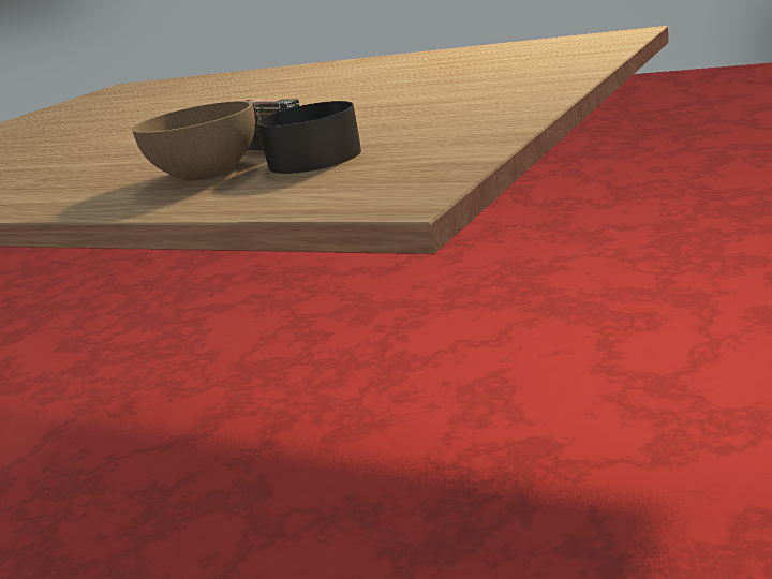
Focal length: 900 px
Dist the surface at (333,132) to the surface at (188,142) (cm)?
16.2 centimeters.

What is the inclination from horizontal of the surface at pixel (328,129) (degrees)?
90 degrees.

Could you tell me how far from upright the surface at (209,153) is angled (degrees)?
27 degrees.

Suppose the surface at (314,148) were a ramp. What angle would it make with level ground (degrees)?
89 degrees.

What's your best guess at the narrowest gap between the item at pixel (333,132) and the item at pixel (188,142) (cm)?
0.9 centimeters.

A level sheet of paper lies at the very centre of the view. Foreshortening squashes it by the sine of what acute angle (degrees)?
22 degrees.

